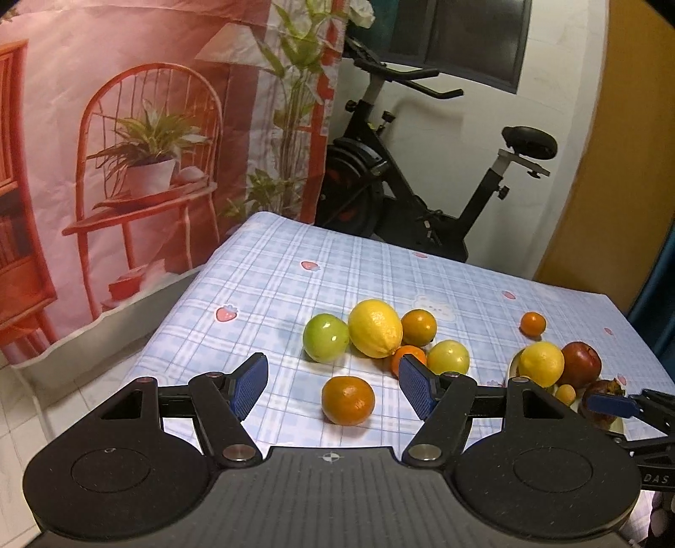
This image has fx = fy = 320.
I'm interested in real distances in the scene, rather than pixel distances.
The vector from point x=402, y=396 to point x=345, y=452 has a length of 225 mm.
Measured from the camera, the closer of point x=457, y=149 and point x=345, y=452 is point x=345, y=452.
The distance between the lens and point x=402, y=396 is 268 mm.
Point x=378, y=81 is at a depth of 951 mm.
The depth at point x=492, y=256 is 1222 mm.
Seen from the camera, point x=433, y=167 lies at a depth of 1193 mm.
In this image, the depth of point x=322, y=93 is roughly 900 mm.
